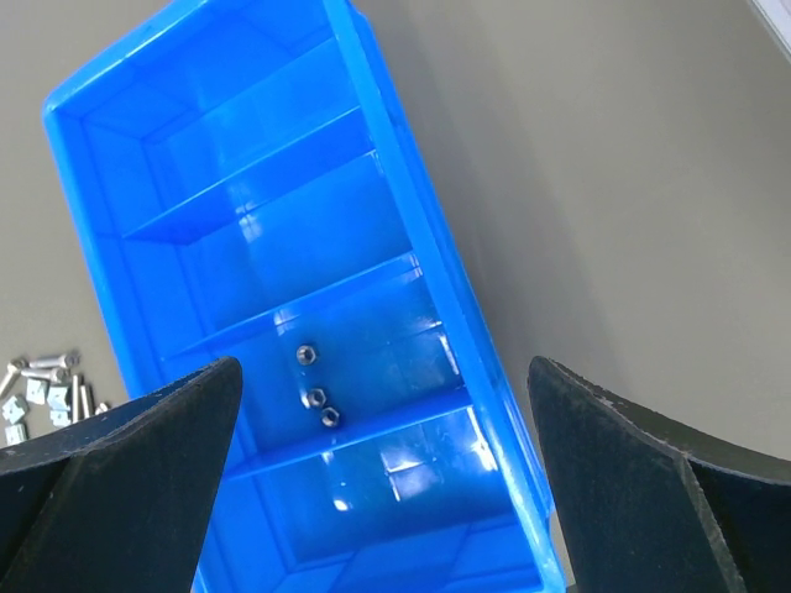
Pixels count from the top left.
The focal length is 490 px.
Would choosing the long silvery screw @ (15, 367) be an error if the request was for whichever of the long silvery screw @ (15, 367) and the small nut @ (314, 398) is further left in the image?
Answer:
No.
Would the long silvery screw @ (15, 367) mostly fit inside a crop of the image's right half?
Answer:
No.
